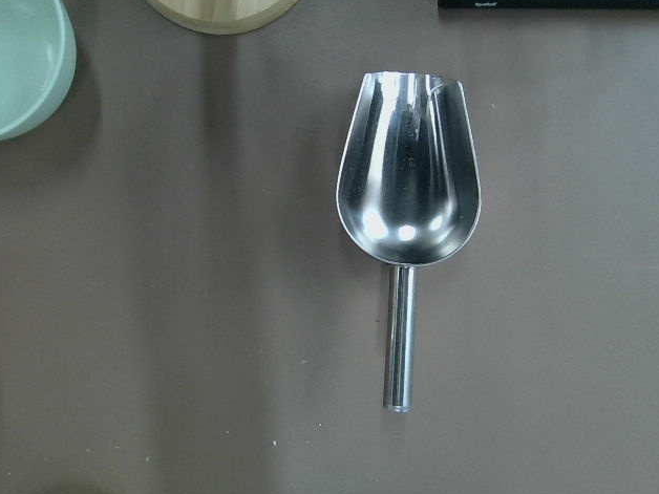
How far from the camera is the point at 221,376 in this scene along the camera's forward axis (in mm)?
367

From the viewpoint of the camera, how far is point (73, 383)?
367 millimetres

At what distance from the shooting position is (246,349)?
367 millimetres

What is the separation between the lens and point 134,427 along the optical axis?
368mm

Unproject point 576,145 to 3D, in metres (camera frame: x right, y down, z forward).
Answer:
(0.186, -0.077, 0.364)

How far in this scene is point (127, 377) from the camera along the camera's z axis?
14.44 inches

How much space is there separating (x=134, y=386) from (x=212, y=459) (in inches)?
3.18

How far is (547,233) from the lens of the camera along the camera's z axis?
14.40 inches

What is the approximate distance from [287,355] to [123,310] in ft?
0.42

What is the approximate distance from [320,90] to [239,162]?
0.08m

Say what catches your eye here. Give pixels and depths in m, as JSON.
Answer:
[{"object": "metal scoop", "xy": [408, 168], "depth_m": 0.344}]

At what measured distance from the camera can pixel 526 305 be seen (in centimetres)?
36.7

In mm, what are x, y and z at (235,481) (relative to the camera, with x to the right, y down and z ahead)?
(-71, 178, 369)

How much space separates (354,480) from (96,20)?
1.303ft

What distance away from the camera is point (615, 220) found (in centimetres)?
36.6
